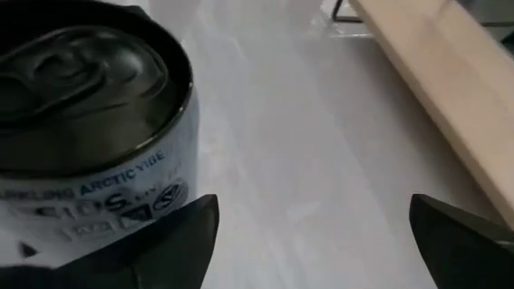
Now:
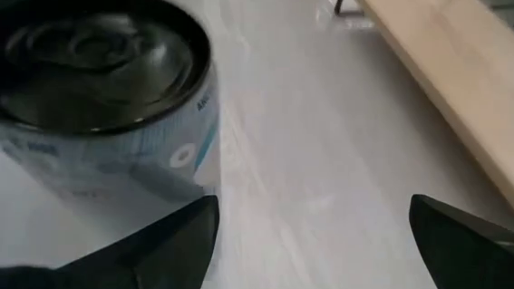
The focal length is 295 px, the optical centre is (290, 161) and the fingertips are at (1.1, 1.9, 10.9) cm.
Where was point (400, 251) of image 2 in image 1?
[394, 252]
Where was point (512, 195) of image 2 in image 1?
[499, 198]
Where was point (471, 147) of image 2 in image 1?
[464, 153]
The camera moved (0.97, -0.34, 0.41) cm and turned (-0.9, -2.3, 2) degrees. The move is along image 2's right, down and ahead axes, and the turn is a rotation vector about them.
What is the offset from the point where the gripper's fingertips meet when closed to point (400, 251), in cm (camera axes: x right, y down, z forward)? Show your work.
Same point in image 1: (394, 252)
Lens distortion: small
Without the rotation = (394, 252) rotated by (0.9, 2.3, -2) degrees = (410, 244)
Parallax in x = 410 - 400 = 10 px
Pixels from centre = 410 - 290 = 120 px
Depth = (focal length * move right - pixels from centre * move ahead) / parallax = (295 * 0.97 - 120 * 0.41) / 10 = (286.15 - 49.2) / 10 = 236.95 / 10 = 23.7 cm
Right of the camera = (x - centre x) * depth / focal length = (400 - 290) * 23.7 / 295 = 8.8 cm
Down from the camera = (y - centre y) * depth / focal length = (251 - 161) * 23.7 / 295 = 7.2 cm
Offset = (right, down, depth) - fingertips = (8.8, 7.2, 23.7) - (1.1, 1.9, 10.9) = (7.7, 5.3, 12.8) cm
Between the fingers? no
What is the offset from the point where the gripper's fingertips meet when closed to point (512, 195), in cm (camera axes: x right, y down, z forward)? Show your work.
Same point in image 1: (499, 198)
Lens distortion: small
Without the rotation = (499, 198) rotated by (0.9, 2.3, -2) degrees = (518, 187)
Parallax in y = 187 - 195 = -8 px, too small to triangulate
Depth: about 23.3 cm
Right of the camera: about 17.8 cm
Down from the camera: about 2.7 cm
Offset = (right, down, depth) - fingertips = (17.8, 2.7, 23.3) - (1.1, 1.9, 10.9) = (16.7, 0.8, 12.4) cm
Between the fingers? no
